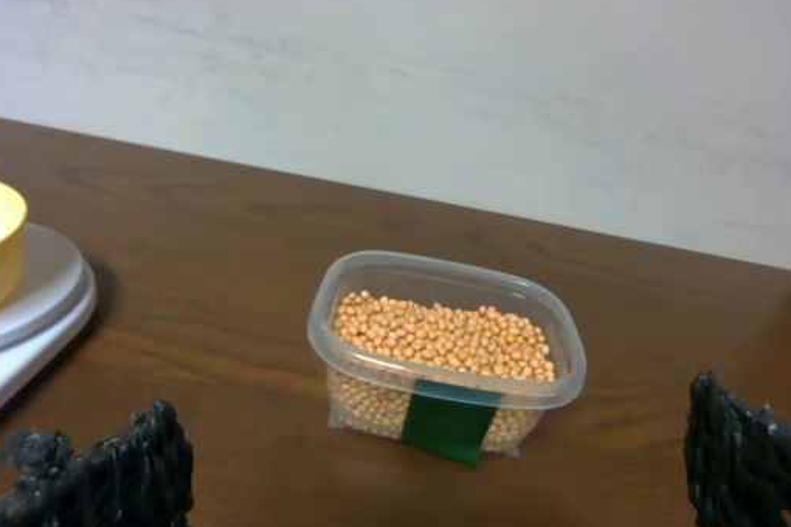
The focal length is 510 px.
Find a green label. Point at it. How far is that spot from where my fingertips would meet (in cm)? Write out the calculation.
Where the fingertips would meet: at (420, 450), depth ≈ 9.5 cm
Green label: at (445, 428), depth ≈ 28.1 cm
Forward = object depth - fingertip depth = 28.1 - 9.5 = 18.6 cm
Right of the fingertips ≈ 1.4 cm
Down from the fingertips ≈ 5.6 cm
Distance = √(forward² + right² + down²) = √(18.6² + 1.4² + 5.6²) = 19.5 cm
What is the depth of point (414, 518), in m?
0.263
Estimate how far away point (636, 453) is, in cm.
33.2
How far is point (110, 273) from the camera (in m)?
0.384
